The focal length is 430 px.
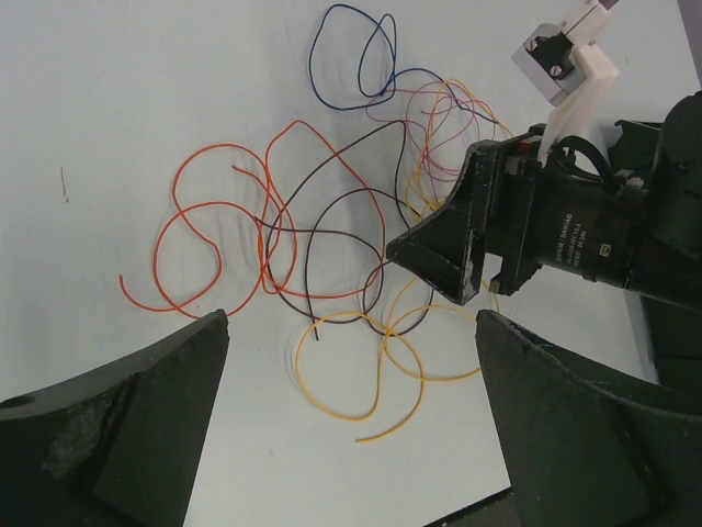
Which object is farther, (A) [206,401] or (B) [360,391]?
(B) [360,391]

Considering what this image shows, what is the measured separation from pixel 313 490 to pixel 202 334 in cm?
25.4

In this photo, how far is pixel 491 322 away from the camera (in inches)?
5.22

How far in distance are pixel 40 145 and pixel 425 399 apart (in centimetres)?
35.5

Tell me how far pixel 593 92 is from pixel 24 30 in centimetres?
37.5

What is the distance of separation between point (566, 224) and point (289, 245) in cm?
20.7

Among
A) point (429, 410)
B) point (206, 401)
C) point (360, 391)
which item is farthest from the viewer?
point (429, 410)

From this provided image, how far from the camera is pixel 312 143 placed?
0.376m

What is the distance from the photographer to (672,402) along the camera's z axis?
0.070m

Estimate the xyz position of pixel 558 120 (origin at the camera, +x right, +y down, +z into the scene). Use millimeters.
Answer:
(113, -81, 236)

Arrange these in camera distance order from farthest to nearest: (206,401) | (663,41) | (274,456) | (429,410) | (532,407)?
(663,41) → (429,410) → (274,456) → (206,401) → (532,407)

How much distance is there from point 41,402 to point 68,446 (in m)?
0.012

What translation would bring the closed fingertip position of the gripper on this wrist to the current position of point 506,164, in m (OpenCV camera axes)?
(0.086, -0.075, 0.088)

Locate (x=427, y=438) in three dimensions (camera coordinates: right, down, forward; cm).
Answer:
(6.4, 15.1, 37.5)

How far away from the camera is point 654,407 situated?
0.064 metres

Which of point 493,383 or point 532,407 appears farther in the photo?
point 493,383

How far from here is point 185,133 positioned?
33.3 cm

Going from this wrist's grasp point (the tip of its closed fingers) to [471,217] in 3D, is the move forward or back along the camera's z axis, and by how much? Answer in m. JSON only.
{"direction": "forward", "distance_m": 0.099}

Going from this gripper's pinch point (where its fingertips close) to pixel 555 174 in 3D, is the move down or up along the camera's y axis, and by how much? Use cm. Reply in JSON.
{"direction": "up", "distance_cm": 7.2}

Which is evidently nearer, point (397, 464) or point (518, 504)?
point (518, 504)

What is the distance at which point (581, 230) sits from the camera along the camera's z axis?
0.236 meters

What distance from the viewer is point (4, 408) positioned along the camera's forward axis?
0.231 ft

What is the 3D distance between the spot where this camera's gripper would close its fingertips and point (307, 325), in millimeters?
204

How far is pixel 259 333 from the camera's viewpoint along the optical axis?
1.087 feet

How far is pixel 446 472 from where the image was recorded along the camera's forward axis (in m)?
0.378

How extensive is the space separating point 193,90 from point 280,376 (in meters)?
0.237

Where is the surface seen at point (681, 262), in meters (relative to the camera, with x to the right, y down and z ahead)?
(0.161, -0.002, 0.208)
